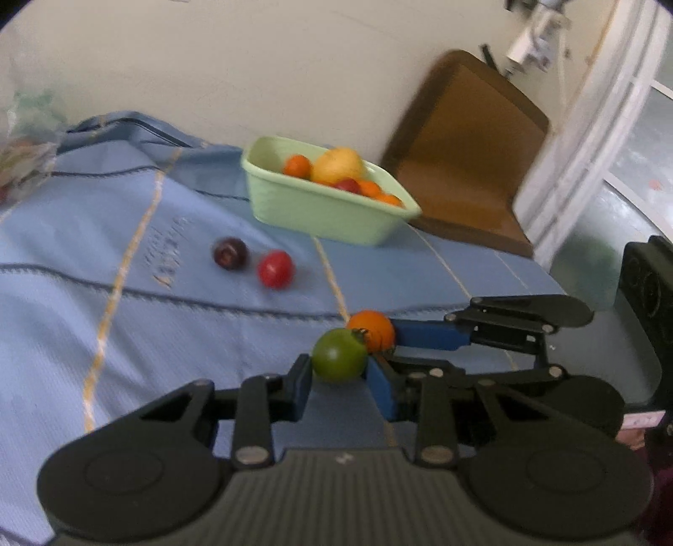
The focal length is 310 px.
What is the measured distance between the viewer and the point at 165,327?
159 millimetres

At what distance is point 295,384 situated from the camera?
115 millimetres

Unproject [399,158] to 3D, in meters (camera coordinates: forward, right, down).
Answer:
(0.461, 0.086, -0.207)

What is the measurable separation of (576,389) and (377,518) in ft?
0.414

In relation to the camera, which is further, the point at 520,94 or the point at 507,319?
the point at 520,94

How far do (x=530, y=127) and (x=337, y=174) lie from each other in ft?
1.475

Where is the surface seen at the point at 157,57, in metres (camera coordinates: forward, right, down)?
(0.243, -0.221, -0.275)

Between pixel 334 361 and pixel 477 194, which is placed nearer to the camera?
pixel 334 361

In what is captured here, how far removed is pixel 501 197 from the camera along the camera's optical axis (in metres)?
0.607

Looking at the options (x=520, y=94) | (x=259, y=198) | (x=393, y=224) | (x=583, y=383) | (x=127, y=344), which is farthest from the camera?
(x=520, y=94)

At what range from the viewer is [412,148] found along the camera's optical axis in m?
0.452

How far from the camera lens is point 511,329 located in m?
0.171

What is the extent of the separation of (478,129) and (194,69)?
1.467ft

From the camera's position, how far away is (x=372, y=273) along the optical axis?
0.280 m

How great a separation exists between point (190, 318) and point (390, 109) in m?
0.406

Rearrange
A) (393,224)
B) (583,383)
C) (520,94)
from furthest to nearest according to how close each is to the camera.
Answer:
(520,94)
(393,224)
(583,383)

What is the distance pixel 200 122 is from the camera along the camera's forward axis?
332 mm

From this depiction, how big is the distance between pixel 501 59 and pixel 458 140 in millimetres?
184

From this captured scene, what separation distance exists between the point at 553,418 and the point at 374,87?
448 mm

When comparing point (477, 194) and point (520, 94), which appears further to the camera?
point (477, 194)

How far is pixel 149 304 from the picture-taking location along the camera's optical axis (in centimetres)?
16.5

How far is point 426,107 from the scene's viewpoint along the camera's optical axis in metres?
0.399

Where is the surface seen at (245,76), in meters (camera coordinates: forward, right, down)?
(0.310, -0.124, -0.265)
